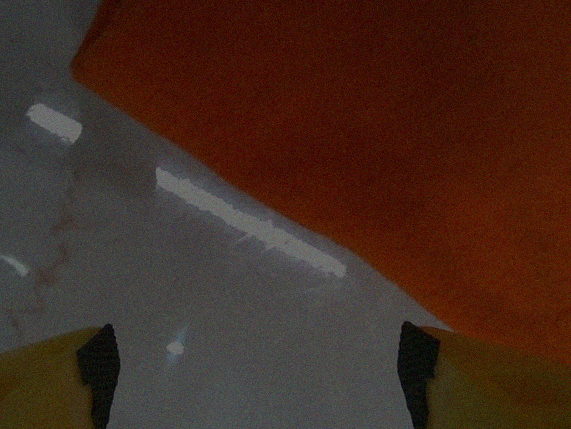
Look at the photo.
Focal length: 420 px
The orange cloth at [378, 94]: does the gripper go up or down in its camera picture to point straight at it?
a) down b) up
b)
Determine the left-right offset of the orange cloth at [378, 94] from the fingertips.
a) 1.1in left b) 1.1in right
b)
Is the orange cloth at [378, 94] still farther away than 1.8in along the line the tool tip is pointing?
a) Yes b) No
b)
